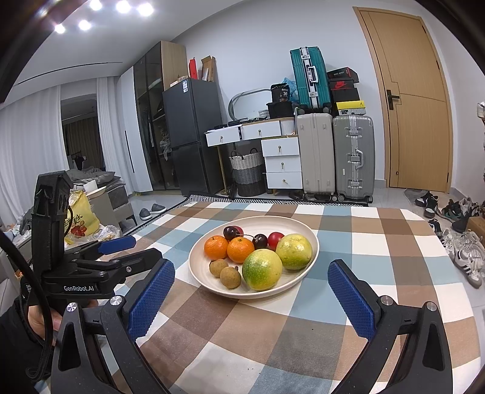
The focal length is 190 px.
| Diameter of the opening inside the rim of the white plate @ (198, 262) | 19 centimetres |
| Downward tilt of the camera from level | 18° |
